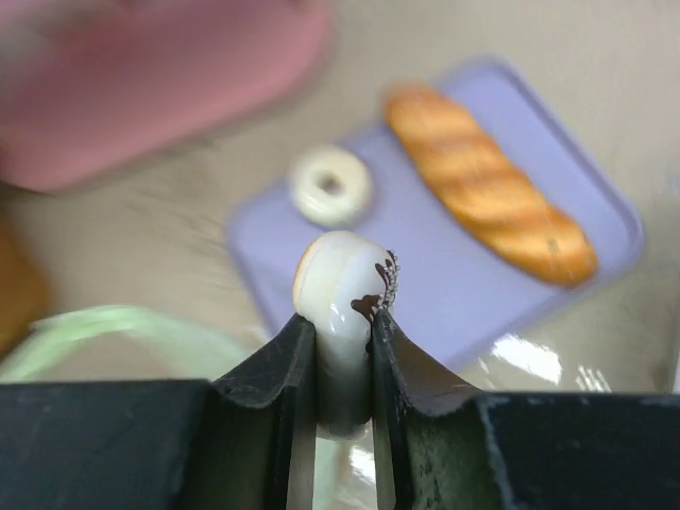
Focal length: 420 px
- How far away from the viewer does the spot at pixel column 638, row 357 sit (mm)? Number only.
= 316
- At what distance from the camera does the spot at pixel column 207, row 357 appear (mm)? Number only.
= 378
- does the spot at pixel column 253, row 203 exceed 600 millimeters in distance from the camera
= No.
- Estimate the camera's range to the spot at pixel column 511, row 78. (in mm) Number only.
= 374
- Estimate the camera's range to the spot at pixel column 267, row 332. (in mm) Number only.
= 372
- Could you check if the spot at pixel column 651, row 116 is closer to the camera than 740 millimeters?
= Yes.
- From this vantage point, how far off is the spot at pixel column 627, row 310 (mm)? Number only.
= 324
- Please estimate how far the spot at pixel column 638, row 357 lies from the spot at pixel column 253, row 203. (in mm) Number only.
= 347
